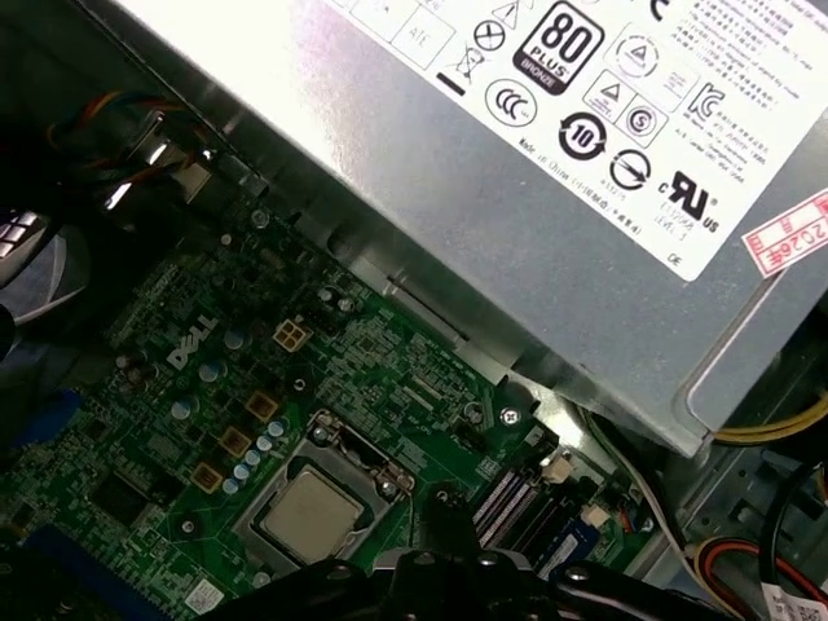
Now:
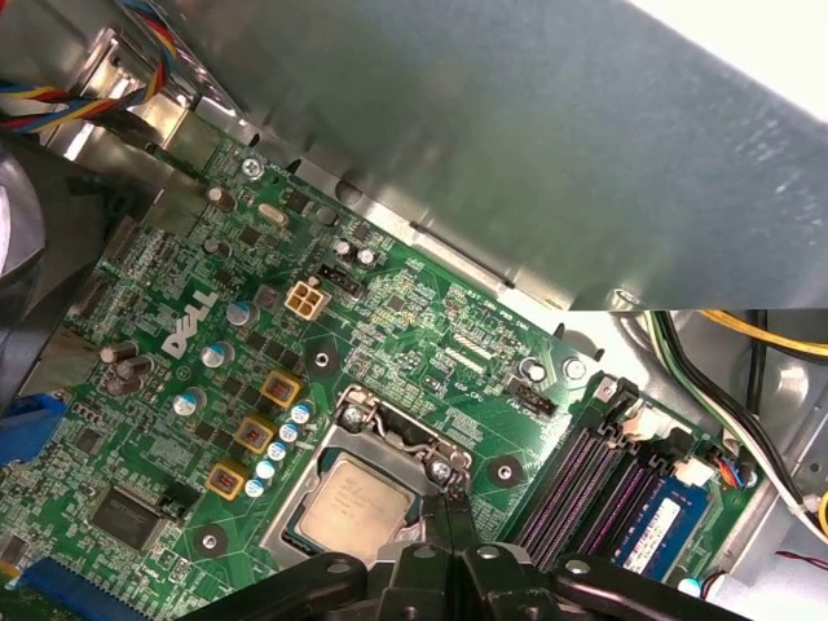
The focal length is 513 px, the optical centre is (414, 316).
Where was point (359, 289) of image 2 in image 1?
[336, 330]
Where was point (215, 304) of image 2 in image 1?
[215, 328]
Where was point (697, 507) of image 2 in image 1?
[590, 544]
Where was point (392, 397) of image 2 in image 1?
[355, 423]
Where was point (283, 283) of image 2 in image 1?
[274, 318]
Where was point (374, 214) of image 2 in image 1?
[357, 266]
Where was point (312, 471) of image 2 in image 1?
[281, 475]
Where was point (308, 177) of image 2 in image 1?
[305, 229]
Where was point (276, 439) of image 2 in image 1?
[253, 447]
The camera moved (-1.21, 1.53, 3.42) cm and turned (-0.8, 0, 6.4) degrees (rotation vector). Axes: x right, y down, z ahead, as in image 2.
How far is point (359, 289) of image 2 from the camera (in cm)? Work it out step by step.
Same point in image 1: (336, 330)
Lens distortion: small
Corrected for the turn = (336, 330) rotated by (0.8, 0, -6.4) degrees = (338, 331)
Parallax in y = 331 − 289 = 42 px
Pixels from centre = 331 − 316 = 15 px
Depth = (focal length × move down − pixels from centre × move ahead) ÷ parallax = (513 × 1.53 − 15 × 3.42) ÷ 42 = (784.89 − 51.3) ÷ 42 = 733.59 ÷ 42 = 17.5 cm
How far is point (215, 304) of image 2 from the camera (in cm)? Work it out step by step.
Same point in image 1: (215, 328)
Lens distortion: small
Corrected for the turn = (215, 328) rotated by (0.8, 0, -6.4) degrees = (217, 343)
Parallax in y = 343 − 304 = 39 px
Pixels from centre = 343 − 316 = 27 px
Depth = (focal length × move down − pixels from centre × move ahead) ÷ parallax = (513 × 1.53 − 27 × 3.42) ÷ 39 = (784.89 − 92.34) ÷ 39 = 692.55 ÷ 39 = 17.8 cm
